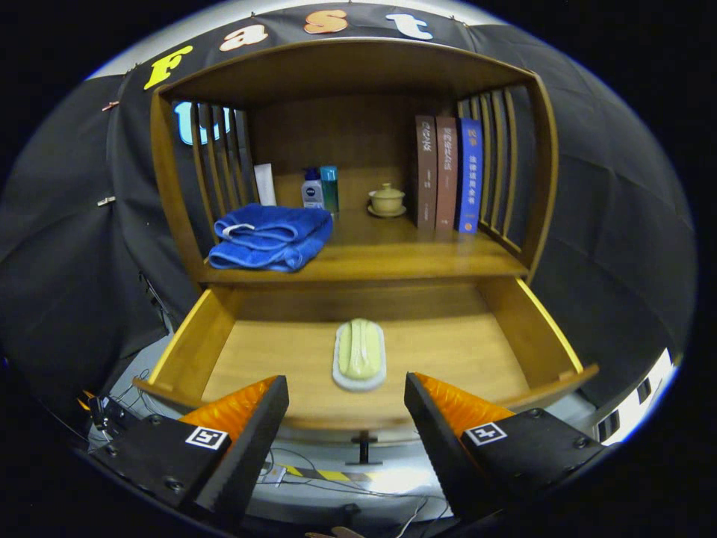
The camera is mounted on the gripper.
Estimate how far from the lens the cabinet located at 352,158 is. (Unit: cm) Depth: 54.4 centimeters.
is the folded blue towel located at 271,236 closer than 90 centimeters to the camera Yes.
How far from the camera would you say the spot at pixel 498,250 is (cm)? The depth is 38.0 centimeters.
